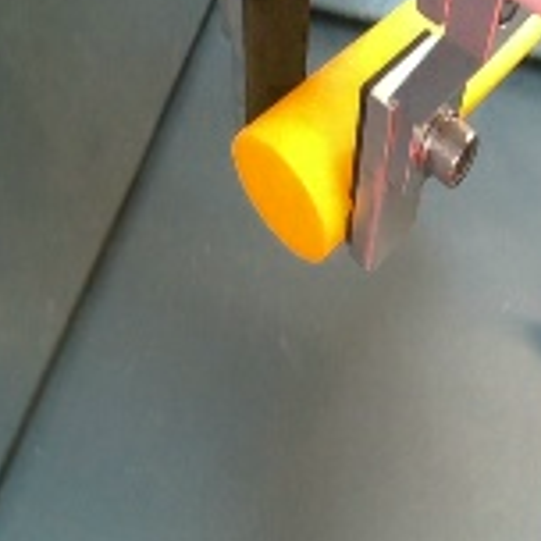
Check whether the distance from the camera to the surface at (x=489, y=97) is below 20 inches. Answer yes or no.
yes

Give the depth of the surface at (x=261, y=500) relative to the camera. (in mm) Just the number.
206

